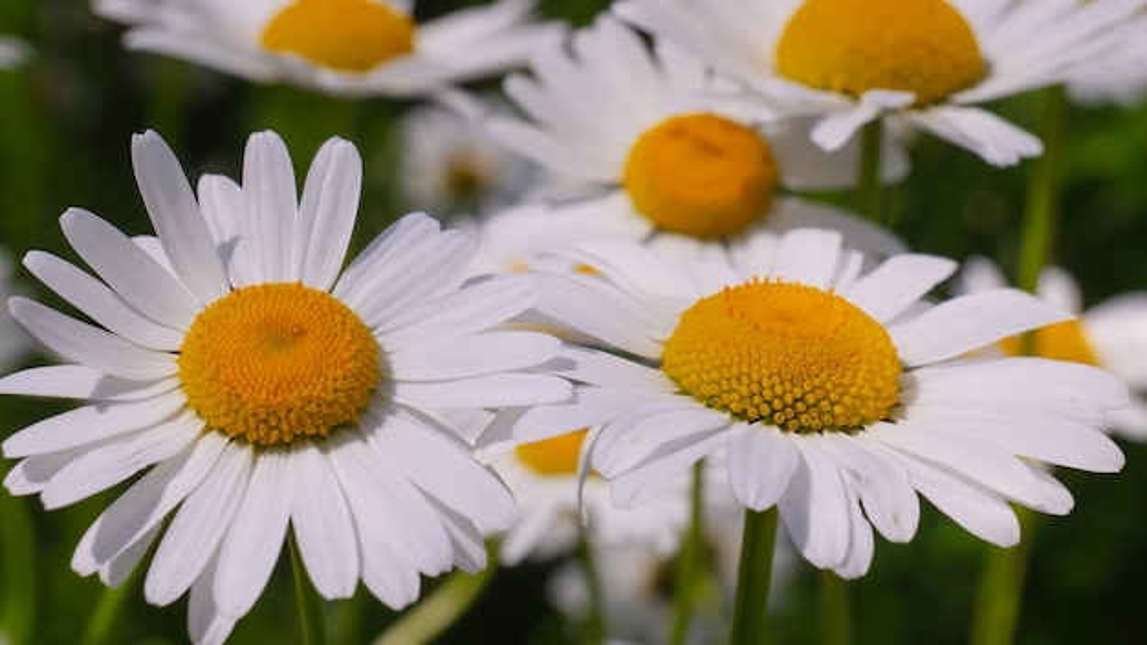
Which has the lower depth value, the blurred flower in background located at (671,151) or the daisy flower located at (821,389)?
Looks like the daisy flower.
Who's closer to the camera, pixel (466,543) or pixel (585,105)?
I'd say pixel (466,543).
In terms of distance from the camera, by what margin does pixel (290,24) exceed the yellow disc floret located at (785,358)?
87 millimetres, approximately.
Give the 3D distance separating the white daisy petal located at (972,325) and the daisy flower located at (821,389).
Best guess: 18 millimetres.
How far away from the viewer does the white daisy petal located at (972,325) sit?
Around 189 millimetres.
